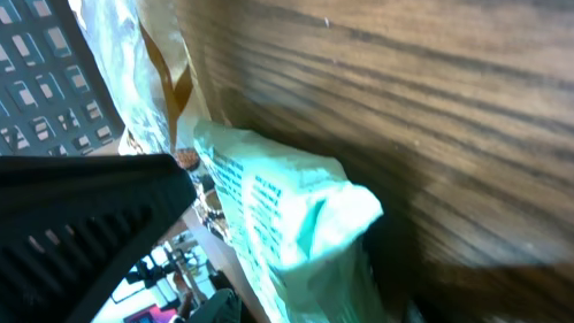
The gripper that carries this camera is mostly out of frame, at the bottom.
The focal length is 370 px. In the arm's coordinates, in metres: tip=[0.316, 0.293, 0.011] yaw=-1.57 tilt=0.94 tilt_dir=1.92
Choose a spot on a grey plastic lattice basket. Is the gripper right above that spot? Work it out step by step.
Grey plastic lattice basket: at (40, 112)
Where the gripper would land: (329, 311)
Error right in the image ≈ -0.379 m
Error up in the image ≈ -0.100 m, after correcting for the viewing angle (in raw pixels, the point is above the landing spot)
Image right, in the arm's axes = (cos(yaw), sin(yaw)) = (cos(-1.57), sin(-1.57)) = (0.001, -1.000)
Image up, in the arm's axes = (-sin(yaw), cos(yaw)) = (1.000, 0.001)
Move = error right × image right + error up × image up = -0.379 × (0.001, -1.000) + (-0.100) × (1.000, 0.001) = (-0.100, 0.379) m
Target = tip + move = (0.316, 0.293) + (-0.100, 0.379) = (0.216, 0.672) m
Distance to move = √((-0.100)² + 0.379²) = 0.392 m
Lined up (within 0.02 m)? 0.392 ≥ 0.02, so no
